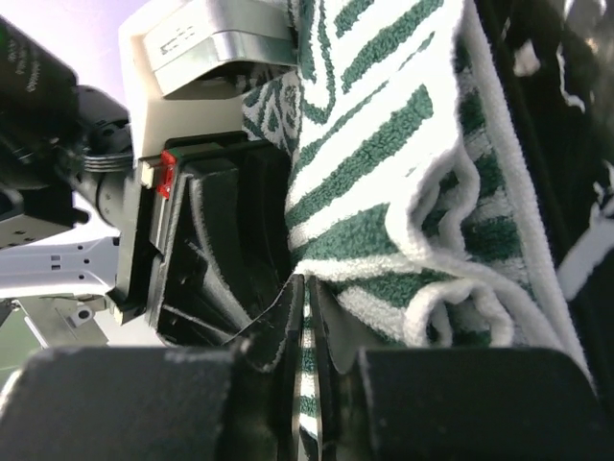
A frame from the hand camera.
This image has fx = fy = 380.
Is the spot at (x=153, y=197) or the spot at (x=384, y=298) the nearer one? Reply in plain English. The spot at (x=384, y=298) is the nearer one.
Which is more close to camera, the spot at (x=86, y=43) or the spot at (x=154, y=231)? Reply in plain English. The spot at (x=154, y=231) is in front.
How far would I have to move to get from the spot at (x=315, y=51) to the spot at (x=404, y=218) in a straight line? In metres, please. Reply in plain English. 0.073 m or so.
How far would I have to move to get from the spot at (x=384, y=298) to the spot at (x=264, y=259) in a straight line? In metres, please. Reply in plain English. Roughly 0.096 m.
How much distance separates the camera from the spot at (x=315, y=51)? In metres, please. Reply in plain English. About 0.124 m from the camera.
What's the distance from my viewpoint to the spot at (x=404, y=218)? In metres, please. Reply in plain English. Close to 0.083 m.
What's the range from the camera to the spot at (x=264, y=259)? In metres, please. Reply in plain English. It's 0.182 m away.
